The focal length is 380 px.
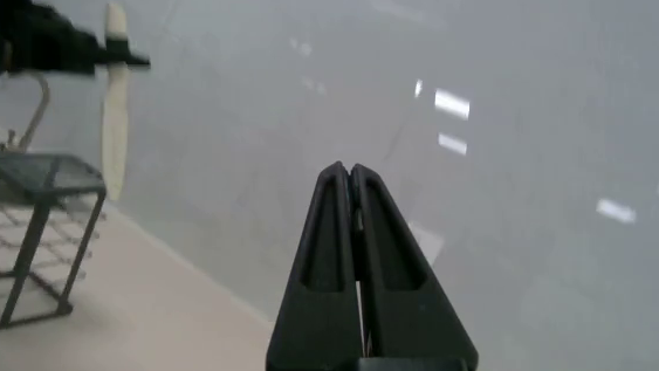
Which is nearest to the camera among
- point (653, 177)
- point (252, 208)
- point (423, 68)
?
point (653, 177)

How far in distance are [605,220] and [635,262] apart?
7.9 cm

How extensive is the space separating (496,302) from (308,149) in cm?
49.7

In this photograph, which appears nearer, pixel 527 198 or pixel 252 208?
pixel 527 198

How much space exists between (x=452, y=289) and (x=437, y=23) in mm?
529

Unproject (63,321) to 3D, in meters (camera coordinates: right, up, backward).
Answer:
(-0.364, -0.186, -0.507)

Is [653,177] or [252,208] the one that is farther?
[252,208]

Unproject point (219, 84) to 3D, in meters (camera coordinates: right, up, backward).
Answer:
(-0.288, 0.261, -0.982)

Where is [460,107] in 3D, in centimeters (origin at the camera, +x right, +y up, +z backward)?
(25.6, 15.3, -75.1)

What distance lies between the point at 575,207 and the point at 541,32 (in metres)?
0.328

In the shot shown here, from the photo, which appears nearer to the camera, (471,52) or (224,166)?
(471,52)

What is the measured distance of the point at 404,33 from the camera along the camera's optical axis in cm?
79.7

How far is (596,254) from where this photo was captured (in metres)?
0.653

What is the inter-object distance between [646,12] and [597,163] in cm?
26.9

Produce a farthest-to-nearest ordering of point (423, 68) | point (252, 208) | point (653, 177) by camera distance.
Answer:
1. point (252, 208)
2. point (423, 68)
3. point (653, 177)

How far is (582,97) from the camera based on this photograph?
0.677 m

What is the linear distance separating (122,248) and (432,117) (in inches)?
26.96

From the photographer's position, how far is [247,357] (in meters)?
0.605

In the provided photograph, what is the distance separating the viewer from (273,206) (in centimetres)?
90.8

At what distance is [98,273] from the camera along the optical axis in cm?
64.6

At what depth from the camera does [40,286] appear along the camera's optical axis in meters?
0.547

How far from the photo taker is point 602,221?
25.73 inches

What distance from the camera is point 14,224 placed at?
2.214ft
